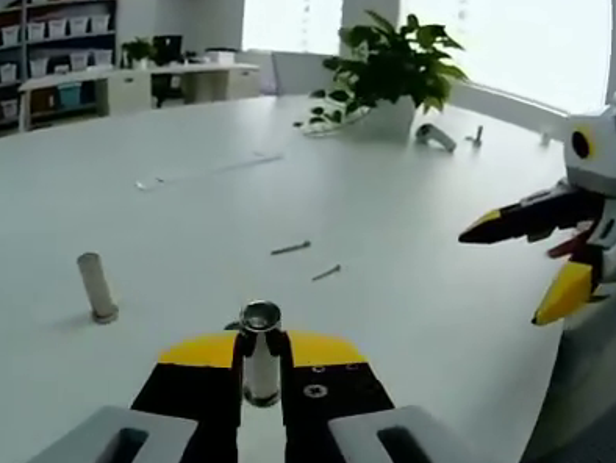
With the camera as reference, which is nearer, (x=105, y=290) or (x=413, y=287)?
(x=105, y=290)

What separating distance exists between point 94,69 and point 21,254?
12.081 feet

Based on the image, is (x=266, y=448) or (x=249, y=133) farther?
(x=249, y=133)

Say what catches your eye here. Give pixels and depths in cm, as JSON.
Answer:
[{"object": "leafy plant", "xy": [390, 63], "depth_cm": 80.9}]

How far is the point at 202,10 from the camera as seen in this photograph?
439.4 cm

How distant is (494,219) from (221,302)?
267 mm

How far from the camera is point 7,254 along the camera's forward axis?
279 millimetres

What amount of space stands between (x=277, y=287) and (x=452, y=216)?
33.5cm

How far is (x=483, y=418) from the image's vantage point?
211 mm

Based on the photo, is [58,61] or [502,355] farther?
[58,61]

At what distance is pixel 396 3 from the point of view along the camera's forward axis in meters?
2.277

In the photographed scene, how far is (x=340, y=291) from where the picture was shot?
33.5 centimetres

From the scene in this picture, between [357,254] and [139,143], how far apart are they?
559mm

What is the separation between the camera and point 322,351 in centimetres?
9.5

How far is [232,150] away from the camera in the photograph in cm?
66.8

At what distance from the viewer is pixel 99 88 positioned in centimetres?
261.0

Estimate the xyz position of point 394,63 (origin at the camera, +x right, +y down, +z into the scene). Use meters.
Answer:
(0.253, -0.447, 0.806)

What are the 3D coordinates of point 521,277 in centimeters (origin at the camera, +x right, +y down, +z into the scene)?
(28.9, 7.0, 37.9)
